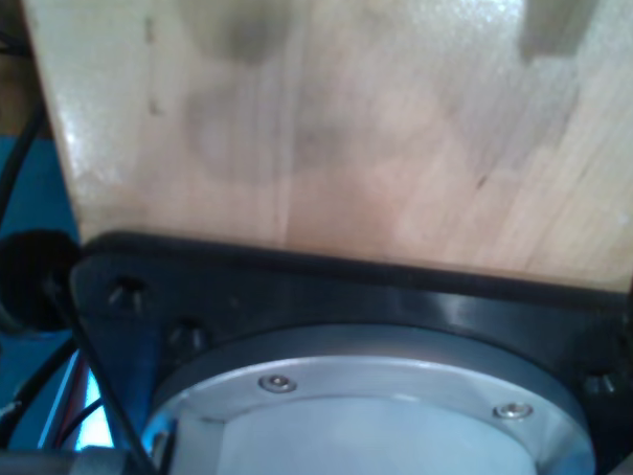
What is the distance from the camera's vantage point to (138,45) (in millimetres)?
101

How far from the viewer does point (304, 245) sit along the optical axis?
0.434ft

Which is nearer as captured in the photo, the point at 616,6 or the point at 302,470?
the point at 616,6

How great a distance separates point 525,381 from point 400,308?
0.032m

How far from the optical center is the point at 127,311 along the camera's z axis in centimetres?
14.3

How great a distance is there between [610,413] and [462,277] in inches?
2.39

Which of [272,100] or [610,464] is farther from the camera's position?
[610,464]

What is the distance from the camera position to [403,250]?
5.16 inches

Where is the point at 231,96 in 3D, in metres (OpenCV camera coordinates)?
(-0.014, -0.023, 0.106)

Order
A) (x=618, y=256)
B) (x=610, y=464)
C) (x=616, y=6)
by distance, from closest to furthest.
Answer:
(x=616, y=6) → (x=618, y=256) → (x=610, y=464)

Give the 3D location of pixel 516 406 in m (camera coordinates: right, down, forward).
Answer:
(0.046, 0.039, 0.145)

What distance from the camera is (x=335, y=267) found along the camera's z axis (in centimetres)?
13.4

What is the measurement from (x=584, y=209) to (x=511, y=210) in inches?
0.52

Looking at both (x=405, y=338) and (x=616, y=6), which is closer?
(x=616, y=6)

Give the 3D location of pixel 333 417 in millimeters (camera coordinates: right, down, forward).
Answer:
(4, 39, 137)

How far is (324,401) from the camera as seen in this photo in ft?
0.461

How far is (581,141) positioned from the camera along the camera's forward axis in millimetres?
108

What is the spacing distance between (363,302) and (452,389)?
2.8 cm

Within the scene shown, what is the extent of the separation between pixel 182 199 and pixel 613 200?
81 millimetres

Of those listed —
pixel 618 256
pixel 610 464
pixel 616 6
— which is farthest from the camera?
pixel 610 464

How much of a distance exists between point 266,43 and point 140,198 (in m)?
0.044

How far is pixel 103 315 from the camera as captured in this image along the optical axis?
14.5cm

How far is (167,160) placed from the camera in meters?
0.118
